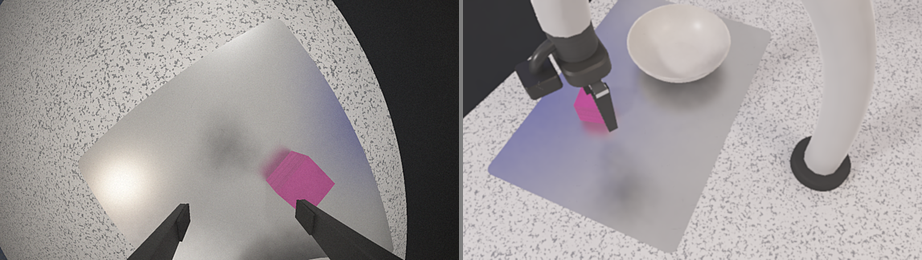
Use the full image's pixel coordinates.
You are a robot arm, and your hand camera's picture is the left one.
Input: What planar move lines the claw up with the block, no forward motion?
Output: 5.5 centimetres to the right and 0.8 centimetres up in the end effector's frame.
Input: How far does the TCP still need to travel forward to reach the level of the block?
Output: 4.5 centimetres.
